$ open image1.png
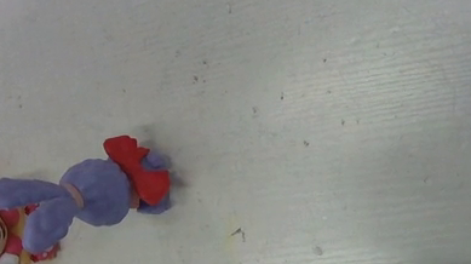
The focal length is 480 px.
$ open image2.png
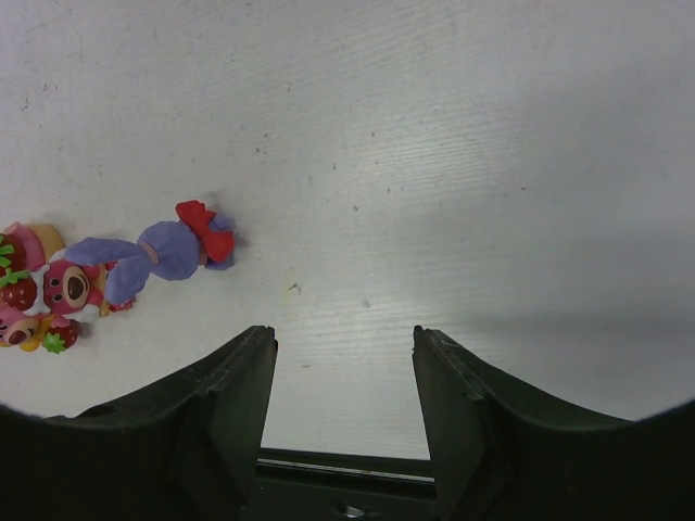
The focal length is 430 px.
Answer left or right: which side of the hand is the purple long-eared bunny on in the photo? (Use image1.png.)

left

